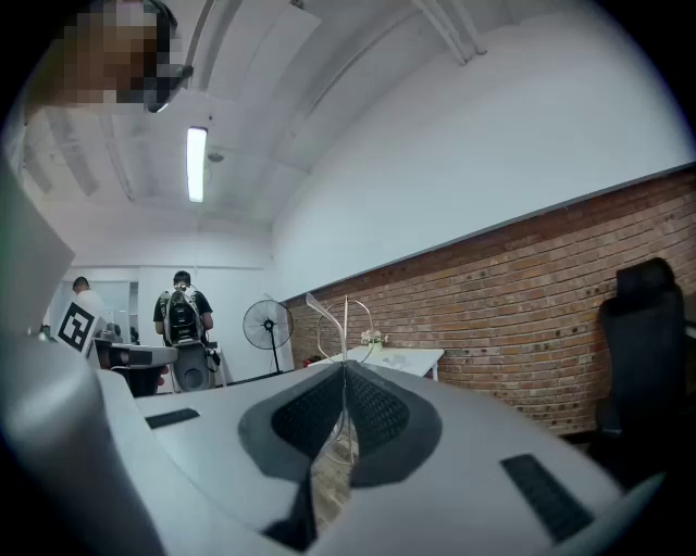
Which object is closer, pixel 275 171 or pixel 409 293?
pixel 409 293

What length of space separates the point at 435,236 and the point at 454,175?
40.1 centimetres

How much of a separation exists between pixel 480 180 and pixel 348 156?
1290mm

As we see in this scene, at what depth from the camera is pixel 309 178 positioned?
81.22 inches

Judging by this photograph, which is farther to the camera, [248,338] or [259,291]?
[259,291]

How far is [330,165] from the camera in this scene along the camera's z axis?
170.3cm

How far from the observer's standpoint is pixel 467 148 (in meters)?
0.70

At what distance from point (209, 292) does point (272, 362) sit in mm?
1627

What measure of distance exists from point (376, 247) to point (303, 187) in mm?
1681

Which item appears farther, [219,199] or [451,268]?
[219,199]

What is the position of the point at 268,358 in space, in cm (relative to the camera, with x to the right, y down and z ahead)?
(-142.7, 143.1, 260.2)

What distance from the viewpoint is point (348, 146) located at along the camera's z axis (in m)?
1.47

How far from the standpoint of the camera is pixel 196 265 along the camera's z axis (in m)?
2.15

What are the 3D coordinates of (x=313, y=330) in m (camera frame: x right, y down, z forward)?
(-0.475, 0.720, 2.202)

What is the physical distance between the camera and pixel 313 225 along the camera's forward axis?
75.74 inches

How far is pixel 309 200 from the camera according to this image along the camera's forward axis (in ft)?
6.68

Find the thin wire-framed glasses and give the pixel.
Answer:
(345,325)

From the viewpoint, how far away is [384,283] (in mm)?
1352
